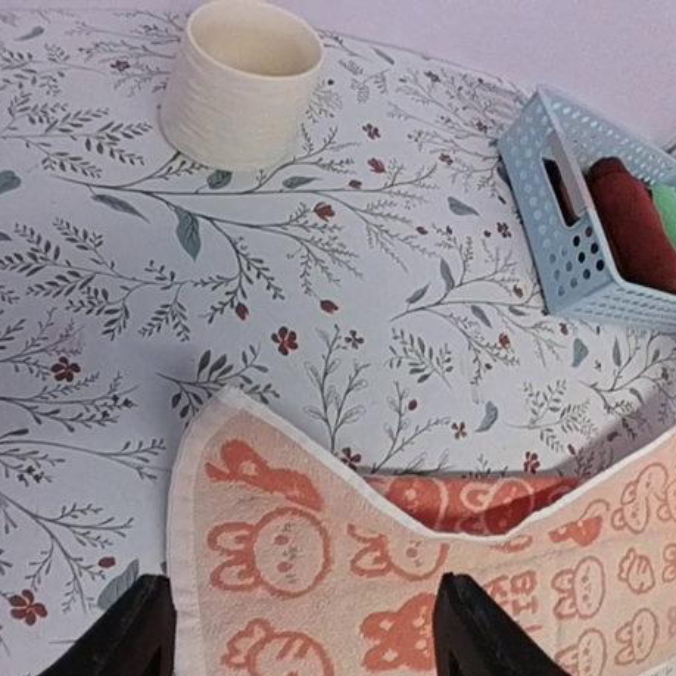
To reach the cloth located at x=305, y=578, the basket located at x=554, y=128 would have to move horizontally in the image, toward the left.
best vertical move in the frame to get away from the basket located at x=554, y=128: down
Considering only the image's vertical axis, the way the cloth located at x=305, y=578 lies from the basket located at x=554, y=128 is down.
